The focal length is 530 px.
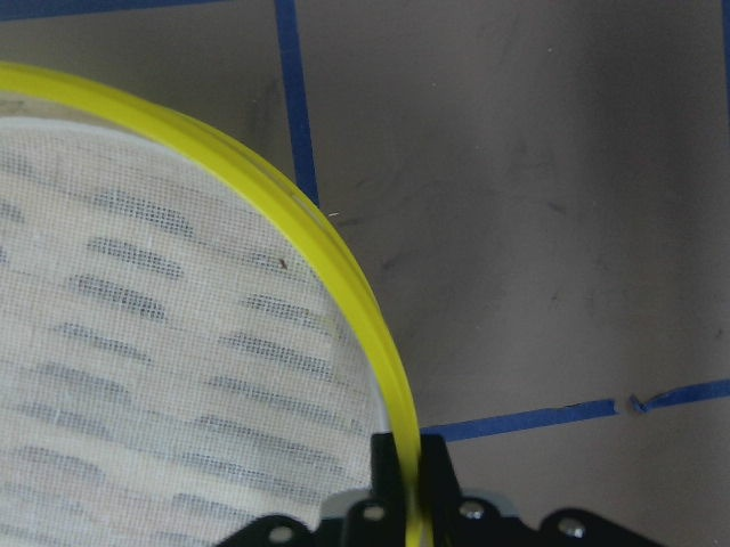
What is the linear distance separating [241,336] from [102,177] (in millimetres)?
62

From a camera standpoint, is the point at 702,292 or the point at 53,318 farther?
the point at 702,292

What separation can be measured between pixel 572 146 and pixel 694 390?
0.16m

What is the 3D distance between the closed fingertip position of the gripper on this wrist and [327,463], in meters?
0.03

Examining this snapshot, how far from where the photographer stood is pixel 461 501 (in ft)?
0.38

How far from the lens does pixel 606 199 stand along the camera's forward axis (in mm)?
283

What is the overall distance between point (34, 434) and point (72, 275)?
5.6cm

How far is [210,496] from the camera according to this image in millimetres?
176

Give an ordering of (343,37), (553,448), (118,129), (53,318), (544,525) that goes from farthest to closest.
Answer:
1. (553,448)
2. (343,37)
3. (53,318)
4. (118,129)
5. (544,525)

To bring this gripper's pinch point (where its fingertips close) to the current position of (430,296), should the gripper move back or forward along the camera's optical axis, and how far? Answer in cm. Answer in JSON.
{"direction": "forward", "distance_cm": 11.8}

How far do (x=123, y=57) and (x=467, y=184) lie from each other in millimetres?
179

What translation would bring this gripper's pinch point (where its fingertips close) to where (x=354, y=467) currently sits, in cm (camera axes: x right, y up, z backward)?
(-1.6, -0.4, -1.0)

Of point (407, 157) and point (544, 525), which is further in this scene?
point (407, 157)

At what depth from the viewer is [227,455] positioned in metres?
0.17

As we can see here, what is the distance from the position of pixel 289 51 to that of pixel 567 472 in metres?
0.27

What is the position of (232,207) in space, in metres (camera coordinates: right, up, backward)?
(-0.041, 0.018, -0.155)

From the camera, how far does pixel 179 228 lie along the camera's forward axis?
158mm

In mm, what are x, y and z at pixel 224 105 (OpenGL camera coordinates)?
(-72, 81, -258)

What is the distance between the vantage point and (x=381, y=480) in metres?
0.13

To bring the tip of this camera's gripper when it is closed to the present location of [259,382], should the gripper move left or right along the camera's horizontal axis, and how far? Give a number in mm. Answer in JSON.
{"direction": "left", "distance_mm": 47}

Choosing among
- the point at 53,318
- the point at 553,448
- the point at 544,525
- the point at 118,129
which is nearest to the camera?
the point at 544,525

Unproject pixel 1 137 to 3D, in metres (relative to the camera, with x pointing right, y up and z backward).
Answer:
(-0.104, 0.037, -0.147)

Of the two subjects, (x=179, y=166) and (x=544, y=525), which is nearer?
(x=544, y=525)

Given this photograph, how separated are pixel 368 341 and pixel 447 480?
1.53 inches

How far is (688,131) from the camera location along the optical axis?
28.4 centimetres

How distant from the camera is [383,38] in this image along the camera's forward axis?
0.26m

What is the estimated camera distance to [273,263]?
0.16 metres
